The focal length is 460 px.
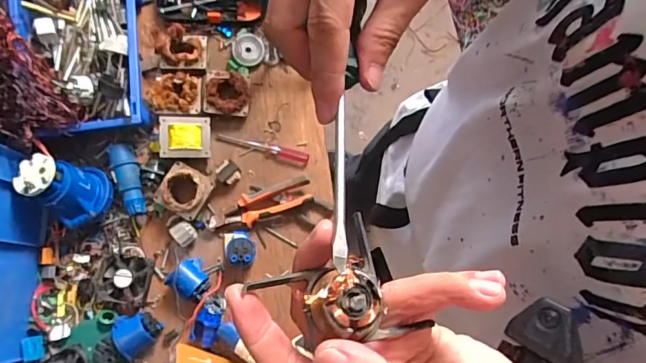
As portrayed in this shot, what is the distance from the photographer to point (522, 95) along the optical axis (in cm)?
32.9

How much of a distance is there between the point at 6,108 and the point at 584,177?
787 millimetres

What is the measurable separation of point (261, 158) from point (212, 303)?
27.5 centimetres

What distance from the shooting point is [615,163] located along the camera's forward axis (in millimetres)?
255

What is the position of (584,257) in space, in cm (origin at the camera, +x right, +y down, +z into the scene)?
(15.8, 4.6, 27.5)

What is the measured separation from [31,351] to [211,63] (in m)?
0.596

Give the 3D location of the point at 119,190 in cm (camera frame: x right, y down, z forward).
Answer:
(-35.8, 1.7, 80.3)

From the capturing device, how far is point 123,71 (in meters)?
0.819

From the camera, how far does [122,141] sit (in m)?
0.859

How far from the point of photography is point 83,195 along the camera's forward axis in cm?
76.1

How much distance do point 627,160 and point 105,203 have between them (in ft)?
2.599

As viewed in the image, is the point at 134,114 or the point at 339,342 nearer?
the point at 339,342

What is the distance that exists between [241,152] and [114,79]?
25.1cm

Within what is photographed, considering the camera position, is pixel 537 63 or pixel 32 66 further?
pixel 32 66

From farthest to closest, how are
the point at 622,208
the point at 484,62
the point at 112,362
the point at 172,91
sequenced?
1. the point at 172,91
2. the point at 112,362
3. the point at 484,62
4. the point at 622,208

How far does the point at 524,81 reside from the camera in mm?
334

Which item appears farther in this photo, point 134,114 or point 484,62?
point 134,114

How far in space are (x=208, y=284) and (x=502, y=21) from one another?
0.616m

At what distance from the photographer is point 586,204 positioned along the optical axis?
10.69 inches

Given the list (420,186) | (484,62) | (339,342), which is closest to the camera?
(339,342)

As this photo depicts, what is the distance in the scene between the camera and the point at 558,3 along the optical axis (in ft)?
0.989

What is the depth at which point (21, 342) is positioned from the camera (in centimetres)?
74.2

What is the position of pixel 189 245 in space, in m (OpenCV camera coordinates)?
(-0.241, 0.116, 0.822)
